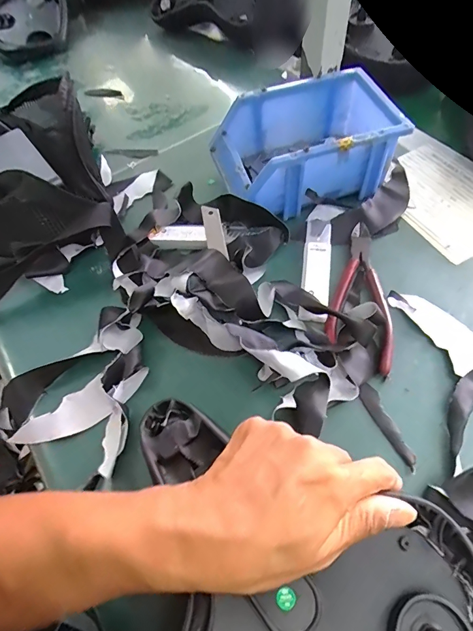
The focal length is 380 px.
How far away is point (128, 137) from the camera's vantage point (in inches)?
20.17

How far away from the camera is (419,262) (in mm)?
373

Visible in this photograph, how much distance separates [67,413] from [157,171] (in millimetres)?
302

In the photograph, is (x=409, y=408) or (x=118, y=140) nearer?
(x=409, y=408)

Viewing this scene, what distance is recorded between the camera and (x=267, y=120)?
43.5cm

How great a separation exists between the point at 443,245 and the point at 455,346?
11.8cm

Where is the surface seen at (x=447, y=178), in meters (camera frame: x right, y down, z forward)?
(0.239, -0.155, 0.433)

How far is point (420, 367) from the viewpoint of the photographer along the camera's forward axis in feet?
1.04

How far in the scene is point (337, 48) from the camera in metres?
0.50

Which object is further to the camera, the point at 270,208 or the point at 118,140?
the point at 118,140

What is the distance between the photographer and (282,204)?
0.40 metres

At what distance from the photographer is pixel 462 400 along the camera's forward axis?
292 mm

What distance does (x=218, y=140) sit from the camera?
0.43 m

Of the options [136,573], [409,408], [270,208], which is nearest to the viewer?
[136,573]

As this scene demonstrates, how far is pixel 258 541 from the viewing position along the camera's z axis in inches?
6.90

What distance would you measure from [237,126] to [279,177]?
107 mm

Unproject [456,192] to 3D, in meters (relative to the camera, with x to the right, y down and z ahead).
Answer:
(0.241, -0.135, 0.419)

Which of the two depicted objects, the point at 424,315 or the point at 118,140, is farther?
the point at 118,140

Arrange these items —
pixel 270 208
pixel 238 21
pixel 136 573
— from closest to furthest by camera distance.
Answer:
pixel 136 573
pixel 270 208
pixel 238 21

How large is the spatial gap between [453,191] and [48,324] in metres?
0.45

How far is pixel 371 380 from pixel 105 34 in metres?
0.82

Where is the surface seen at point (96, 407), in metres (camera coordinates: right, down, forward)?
(-0.114, 0.075, 0.311)

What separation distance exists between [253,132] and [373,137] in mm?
143
